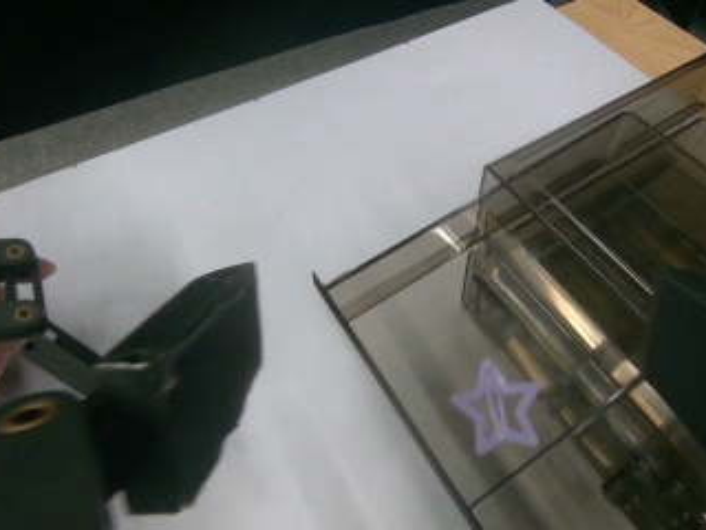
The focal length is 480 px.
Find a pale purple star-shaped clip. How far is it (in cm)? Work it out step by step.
Position in the image: (497, 405)
Opposite edges: (488, 358), (503, 443)
Apparent size = sqrt((503 - 488)^2 + (443 - 358)^2) = 86 px
True size: about 3.9 cm
Depth = focal length * true size / apparent size = 480 * 3.9 / 86 = 21.8 cm
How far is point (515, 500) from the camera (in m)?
0.200
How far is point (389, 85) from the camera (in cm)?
33.9
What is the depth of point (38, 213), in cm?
28.9
